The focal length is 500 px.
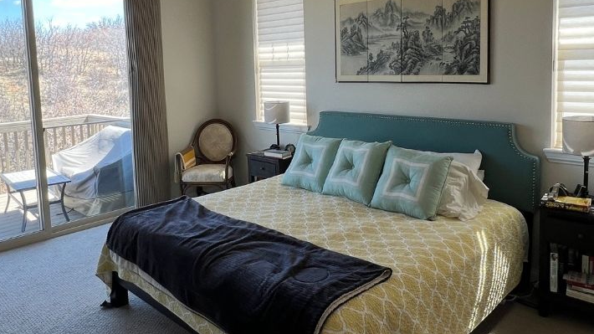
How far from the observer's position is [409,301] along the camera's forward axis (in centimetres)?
221

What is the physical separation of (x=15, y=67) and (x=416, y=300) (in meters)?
4.08

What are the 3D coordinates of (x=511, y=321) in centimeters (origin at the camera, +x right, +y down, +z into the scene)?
(132, 94, 302)

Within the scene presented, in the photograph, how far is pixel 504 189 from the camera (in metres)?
3.37

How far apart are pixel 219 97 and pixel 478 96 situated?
332 centimetres

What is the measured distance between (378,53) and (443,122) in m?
0.87

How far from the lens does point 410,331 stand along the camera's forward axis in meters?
2.19

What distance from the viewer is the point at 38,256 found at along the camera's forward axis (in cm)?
452

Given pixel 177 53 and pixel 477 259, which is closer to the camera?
pixel 477 259

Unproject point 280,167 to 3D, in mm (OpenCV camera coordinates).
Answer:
(-140, -9, 4724)

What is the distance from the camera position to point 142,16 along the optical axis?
5111 mm

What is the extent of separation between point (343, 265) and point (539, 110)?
1836 millimetres

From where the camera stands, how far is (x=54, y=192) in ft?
16.3

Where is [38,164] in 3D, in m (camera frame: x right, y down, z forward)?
(-2.36, -0.04, 4.80)

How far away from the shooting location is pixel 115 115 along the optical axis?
17.3 ft

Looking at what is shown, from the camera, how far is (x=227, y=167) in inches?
205

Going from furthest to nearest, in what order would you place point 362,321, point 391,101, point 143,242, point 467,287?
point 391,101, point 143,242, point 467,287, point 362,321

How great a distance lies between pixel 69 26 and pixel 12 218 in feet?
6.04

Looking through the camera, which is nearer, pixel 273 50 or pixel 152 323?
pixel 152 323

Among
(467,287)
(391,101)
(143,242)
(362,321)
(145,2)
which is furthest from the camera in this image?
(145,2)

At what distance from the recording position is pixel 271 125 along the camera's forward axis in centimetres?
534

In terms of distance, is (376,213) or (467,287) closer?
(467,287)

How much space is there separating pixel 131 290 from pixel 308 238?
4.15ft
